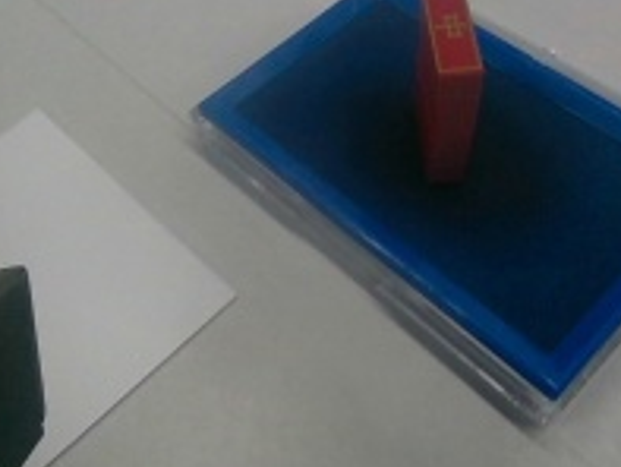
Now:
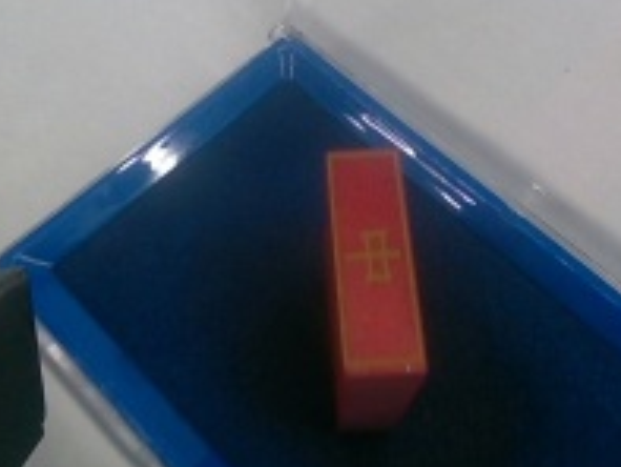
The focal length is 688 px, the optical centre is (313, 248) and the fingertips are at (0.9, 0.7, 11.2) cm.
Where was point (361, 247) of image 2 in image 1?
[443, 23]
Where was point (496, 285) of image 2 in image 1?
[527, 104]
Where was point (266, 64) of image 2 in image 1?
out of view
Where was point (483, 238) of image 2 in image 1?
[516, 78]
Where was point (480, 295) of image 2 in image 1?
[516, 110]
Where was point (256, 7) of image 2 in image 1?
out of view
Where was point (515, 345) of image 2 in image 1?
[541, 136]
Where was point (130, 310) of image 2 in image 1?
[287, 127]
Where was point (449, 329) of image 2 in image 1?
[496, 129]
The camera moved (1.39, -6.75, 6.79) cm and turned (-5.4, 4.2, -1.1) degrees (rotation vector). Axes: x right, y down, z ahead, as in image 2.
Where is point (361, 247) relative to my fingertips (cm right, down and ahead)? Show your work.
In image 1: (443, 23)
Lens distortion: small
Without the rotation = (443, 23) rotated by (5.4, -4.2, 1.1) degrees = (400, -46)
Disparity in y = -46 - 247 = -293 px
Pixels from centre = -46 - 248 = -294 px
Depth = (focal length * move down - pixels from centre * move ahead) / disparity = (688 * (-6.75) - (-294) * 6.79) / (-293) = (-4644 - (-1996.26)) / (-293) = -2647.74 / (-293) = 9.0 cm
Right of the camera = (x - centre x) * depth / focal length = (361 - 313) * 9.0 / 688 = 0.6 cm
Down from the camera = (y - centre y) * depth / focal length = (247 - 248) * 9.0 / 688 = 0.0 cm
Offset = (right, down, depth) - fingertips = (0.6, 0.0, 9.0) - (0.9, 0.7, 11.2) = (-0.3, -0.7, -2.2) cm
Would the fingertips close on that exact spot? maybe
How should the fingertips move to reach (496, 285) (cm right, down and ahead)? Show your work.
In image 1: (527, 104)
Lens distortion: small
Without the rotation = (527, 104) rotated by (5.4, -4.2, 1.1) degrees = (481, 42)
Disparity in y = 42 - 285 = -243 px
Pixels from centre = 42 - 248 = -206 px
Depth = (focal length * move down - pixels from centre * move ahead) / disparity = (688 * (-6.75) - (-206) * 6.79) / (-243) = (-4644 - (-1398.74)) / (-243) = -3245.26 / (-243) = 13.4 cm
Right of the camera = (x - centre x) * depth / focal length = (496 - 313) * 13.4 / 688 = 3.6 cm
Down from the camera = (y - centre y) * depth / focal length = (285 - 248) * 13.4 / 688 = 0.7 cm
Offset = (right, down, depth) - fingertips = (3.6, 0.7, 13.4) - (0.9, 0.7, 11.2) = (2.7, 0.0, 2.2) cm
Would the fingertips close on that exact spot? no
